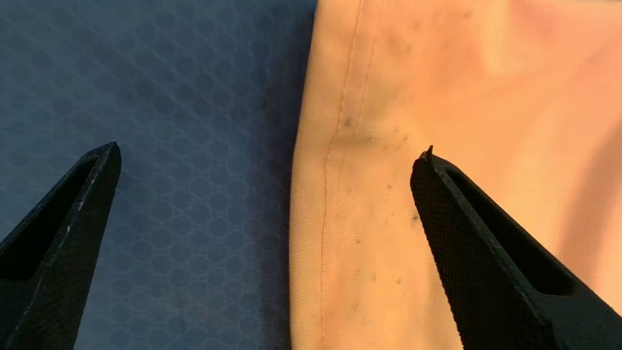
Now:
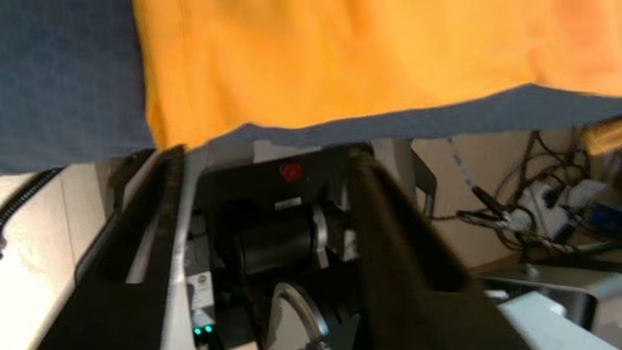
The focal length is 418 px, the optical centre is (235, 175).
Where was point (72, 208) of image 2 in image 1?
out of view
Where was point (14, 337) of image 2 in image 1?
out of view
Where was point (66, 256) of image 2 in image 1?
out of view
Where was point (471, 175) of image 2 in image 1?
out of view
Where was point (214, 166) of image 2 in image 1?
out of view
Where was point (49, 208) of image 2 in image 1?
out of view
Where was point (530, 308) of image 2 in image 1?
out of view
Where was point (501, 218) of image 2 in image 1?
out of view
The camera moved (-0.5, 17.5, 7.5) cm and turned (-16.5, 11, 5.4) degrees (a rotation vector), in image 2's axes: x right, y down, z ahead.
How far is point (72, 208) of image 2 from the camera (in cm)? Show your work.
Same point in image 1: out of view, so can't triangulate
Depth ~ 73.9 cm
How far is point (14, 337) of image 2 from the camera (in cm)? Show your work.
Same point in image 1: out of view, so can't triangulate
Depth ~ 78.3 cm
